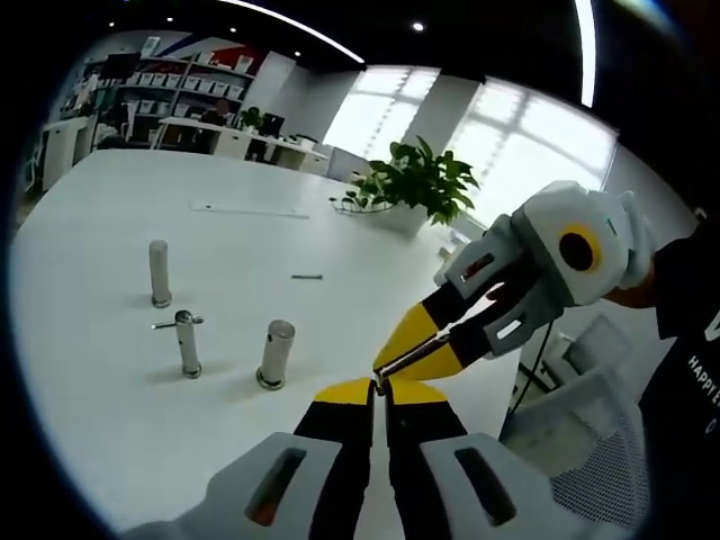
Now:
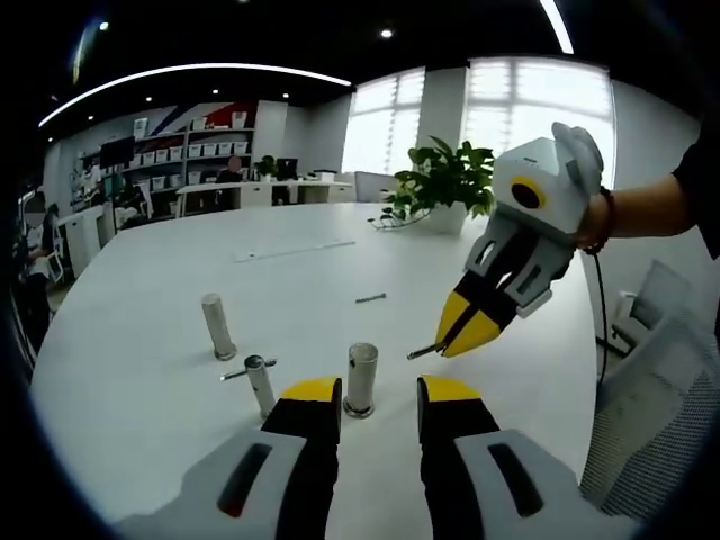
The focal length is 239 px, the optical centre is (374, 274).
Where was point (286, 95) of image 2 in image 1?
[298, 53]
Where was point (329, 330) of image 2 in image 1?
[260, 299]
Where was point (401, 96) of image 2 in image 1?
[406, 88]
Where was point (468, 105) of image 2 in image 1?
[467, 118]
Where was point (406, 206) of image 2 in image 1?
[371, 195]
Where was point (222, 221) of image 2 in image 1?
[193, 163]
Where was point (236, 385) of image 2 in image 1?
[164, 335]
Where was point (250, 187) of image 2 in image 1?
[230, 134]
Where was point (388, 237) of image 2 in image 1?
[343, 221]
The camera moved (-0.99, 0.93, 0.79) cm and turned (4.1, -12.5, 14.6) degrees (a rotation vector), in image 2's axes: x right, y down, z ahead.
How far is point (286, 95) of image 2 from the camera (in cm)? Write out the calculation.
Same point in image 1: (298, 53)
Lens distortion: too large to triangulate
Depth by eye ≈ 411.3 cm
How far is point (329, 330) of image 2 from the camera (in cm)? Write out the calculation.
Same point in image 1: (260, 299)
Lens distortion: too large to triangulate
Depth by eye ≈ 26.7 cm
